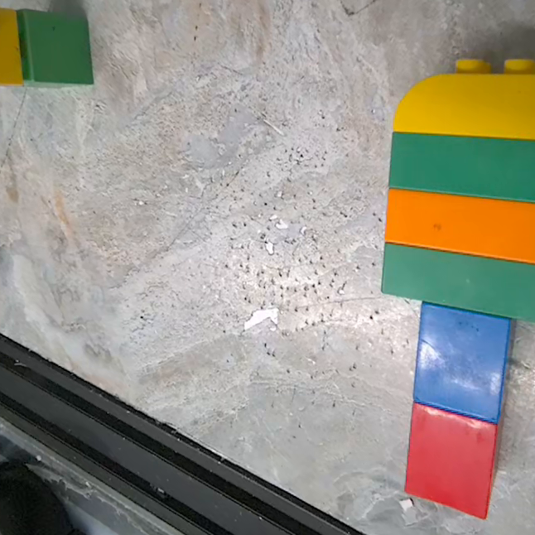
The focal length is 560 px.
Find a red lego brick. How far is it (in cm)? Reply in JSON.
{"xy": [450, 441], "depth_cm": 21.4}
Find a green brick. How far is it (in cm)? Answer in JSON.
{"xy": [506, 289], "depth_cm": 19.5}
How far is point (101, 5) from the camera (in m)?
0.291
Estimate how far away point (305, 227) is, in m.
0.261
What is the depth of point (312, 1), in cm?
23.9
